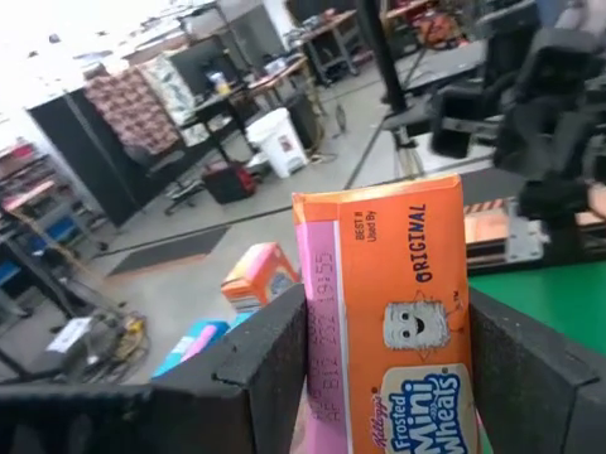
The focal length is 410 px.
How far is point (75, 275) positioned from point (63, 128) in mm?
1801

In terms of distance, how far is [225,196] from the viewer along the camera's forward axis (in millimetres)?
4273

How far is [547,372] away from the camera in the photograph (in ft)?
0.198

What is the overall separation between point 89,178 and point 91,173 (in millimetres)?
66

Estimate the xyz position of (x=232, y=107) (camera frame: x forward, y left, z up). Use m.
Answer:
(4.087, 0.669, 1.162)

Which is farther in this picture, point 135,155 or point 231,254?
point 135,155

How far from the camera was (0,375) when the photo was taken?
9.746ft

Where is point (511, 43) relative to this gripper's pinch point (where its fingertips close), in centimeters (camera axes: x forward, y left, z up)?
(28.1, -18.7, 20.4)

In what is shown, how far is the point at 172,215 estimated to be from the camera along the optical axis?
4.963m

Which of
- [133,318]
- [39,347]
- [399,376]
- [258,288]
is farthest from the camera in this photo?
[39,347]

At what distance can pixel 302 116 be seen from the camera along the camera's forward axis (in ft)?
13.768

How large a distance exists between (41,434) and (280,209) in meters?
3.577

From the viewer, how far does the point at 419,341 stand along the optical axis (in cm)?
8.8

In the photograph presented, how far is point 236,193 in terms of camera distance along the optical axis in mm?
4187

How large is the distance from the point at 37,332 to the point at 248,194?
7.014ft

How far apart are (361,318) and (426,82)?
1141 millimetres

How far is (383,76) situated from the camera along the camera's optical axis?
40.27 inches

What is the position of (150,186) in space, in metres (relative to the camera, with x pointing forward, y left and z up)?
(5.423, 1.913, 0.520)

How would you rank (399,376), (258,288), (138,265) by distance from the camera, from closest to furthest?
1. (399,376)
2. (258,288)
3. (138,265)

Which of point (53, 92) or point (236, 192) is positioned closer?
point (236, 192)

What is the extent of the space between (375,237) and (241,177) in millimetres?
4054

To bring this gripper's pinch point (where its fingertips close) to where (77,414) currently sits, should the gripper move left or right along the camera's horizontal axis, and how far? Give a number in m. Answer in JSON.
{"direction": "left", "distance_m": 0.041}

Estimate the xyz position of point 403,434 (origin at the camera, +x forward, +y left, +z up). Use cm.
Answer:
(8.9, -2.3, -4.7)

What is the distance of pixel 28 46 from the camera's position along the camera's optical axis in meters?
4.804

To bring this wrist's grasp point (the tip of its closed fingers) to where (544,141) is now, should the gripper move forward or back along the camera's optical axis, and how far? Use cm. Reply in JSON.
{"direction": "forward", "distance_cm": 18.2}

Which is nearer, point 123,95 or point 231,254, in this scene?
point 231,254

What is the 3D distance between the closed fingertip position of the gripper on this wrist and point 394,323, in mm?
18
